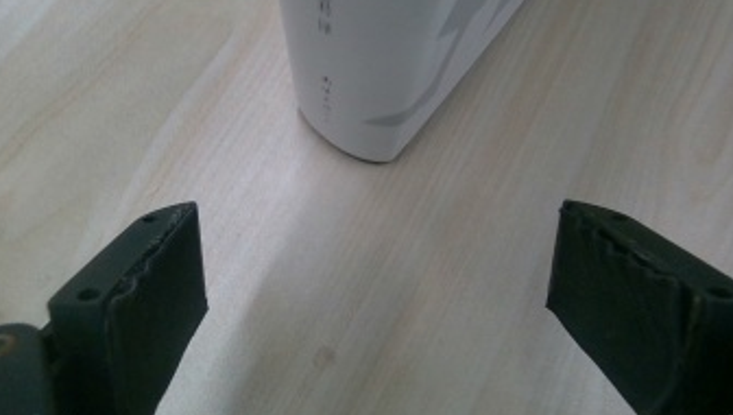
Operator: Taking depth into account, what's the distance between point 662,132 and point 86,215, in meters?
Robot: Roughly 0.187m.
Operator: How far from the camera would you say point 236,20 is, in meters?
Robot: I'd estimate 0.159m.
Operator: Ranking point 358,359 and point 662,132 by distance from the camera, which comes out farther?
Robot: Point 662,132.
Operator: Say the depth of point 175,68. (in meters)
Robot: 0.152m from the camera.
